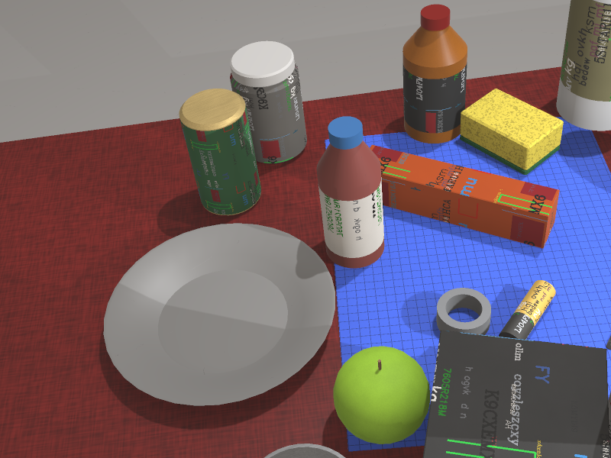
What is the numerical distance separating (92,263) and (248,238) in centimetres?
16.4

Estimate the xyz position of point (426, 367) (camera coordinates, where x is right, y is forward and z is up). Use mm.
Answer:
(105, 718, -120)

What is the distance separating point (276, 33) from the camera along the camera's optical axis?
2820 mm

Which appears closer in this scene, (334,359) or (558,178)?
(334,359)

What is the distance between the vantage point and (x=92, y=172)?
952 mm

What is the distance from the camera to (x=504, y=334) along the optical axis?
0.714 meters

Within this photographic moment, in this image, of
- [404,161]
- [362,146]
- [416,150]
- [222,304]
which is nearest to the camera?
[362,146]

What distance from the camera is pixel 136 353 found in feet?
2.438

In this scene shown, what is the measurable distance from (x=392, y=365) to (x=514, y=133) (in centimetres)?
34.0

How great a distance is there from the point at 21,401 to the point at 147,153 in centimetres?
34.2

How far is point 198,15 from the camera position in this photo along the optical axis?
9.694 feet

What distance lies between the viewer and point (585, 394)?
587 millimetres

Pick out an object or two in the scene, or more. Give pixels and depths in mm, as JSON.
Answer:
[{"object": "sponge", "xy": [511, 130], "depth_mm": 869}, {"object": "plate", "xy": [219, 314], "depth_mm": 778}]

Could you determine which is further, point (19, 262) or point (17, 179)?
point (17, 179)

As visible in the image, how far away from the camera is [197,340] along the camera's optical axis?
76.0 centimetres

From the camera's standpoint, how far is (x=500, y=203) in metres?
0.787

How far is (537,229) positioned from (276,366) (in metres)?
0.281

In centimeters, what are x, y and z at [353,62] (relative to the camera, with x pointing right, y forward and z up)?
(15.3, 265.3, 53.3)
